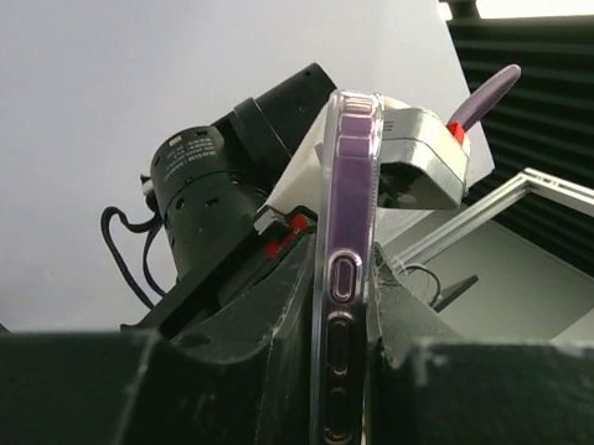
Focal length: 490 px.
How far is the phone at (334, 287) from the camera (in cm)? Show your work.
Actual size ≈ 1.0 cm
Opposite edges: (314, 286), (367, 290)
Apparent size = √((367 - 314)² + (290 - 286)²) = 53 px
Depth = focal length × actual size / apparent size = 490 × 1.0 / 53 = 9.2 cm
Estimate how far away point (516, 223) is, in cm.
390.5
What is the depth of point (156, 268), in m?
0.77
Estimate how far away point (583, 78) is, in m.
2.62
